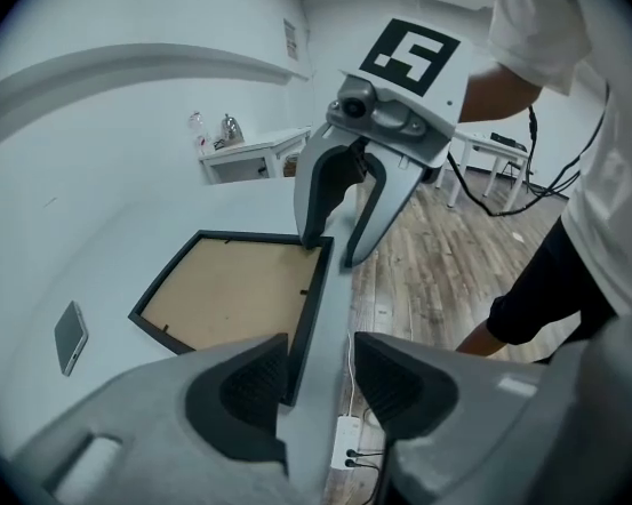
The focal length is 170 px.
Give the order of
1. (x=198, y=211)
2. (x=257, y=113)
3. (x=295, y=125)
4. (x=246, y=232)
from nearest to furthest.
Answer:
(x=246, y=232) < (x=198, y=211) < (x=257, y=113) < (x=295, y=125)

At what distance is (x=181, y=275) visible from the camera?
165 mm

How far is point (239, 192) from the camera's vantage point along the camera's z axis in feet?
1.116

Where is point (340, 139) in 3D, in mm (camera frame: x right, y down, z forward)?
(20, -98, 133)

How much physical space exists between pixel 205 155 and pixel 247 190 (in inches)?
39.71

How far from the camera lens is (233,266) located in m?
0.167

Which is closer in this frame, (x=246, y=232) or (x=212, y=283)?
(x=212, y=283)

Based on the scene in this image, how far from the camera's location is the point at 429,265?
1.066m

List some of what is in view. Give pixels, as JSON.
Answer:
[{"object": "phone", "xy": [70, 336]}]

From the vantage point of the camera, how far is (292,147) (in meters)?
1.152

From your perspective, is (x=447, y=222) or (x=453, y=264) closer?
(x=453, y=264)

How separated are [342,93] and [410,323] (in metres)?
1.017

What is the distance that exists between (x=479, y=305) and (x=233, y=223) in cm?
130.6

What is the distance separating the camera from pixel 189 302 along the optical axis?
0.145m

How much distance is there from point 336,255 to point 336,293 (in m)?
0.046

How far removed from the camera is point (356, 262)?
5.49 inches

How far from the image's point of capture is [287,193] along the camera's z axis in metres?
0.302

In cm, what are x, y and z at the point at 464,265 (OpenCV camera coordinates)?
(107.6, 9.6, 100.8)
